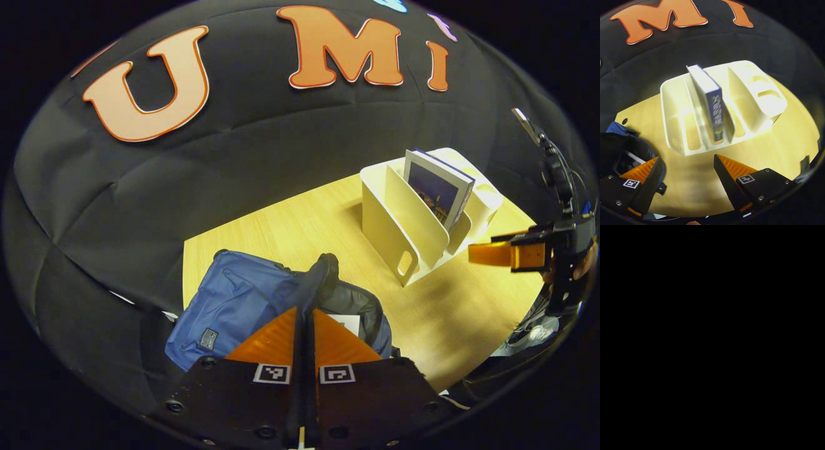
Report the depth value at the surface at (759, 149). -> 11.8 inches
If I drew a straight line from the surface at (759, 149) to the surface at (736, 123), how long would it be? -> 5.5 inches
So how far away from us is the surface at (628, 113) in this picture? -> 19.0 inches
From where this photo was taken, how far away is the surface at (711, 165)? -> 11.1 inches
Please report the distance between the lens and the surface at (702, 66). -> 19.9 inches
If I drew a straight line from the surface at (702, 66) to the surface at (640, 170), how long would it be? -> 22.2 inches
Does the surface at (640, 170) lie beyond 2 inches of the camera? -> Yep
